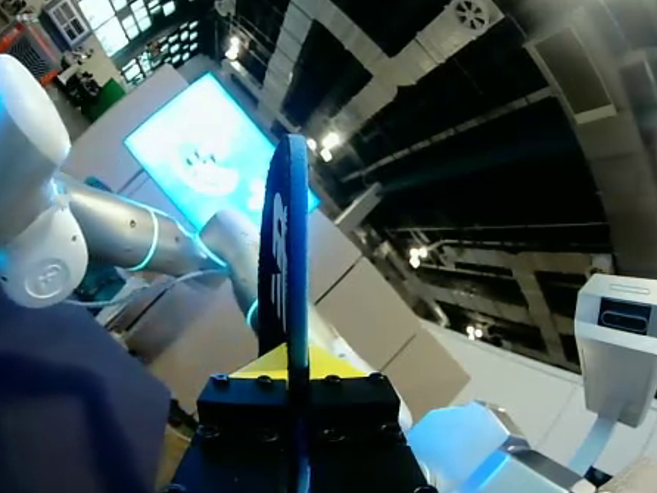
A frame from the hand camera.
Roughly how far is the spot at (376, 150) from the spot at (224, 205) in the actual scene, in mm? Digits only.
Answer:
6808
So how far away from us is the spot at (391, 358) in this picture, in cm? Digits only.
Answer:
232.9
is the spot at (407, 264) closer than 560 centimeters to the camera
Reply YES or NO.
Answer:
NO.
